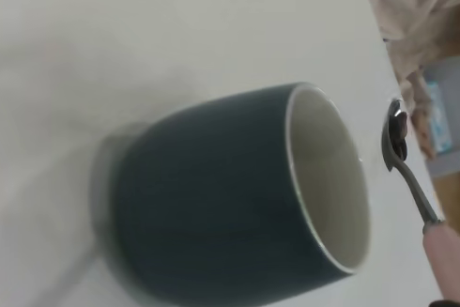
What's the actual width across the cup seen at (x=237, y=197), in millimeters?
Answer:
Roughly 111 mm.
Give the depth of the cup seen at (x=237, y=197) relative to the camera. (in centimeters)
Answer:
Looks like 20.3 cm.
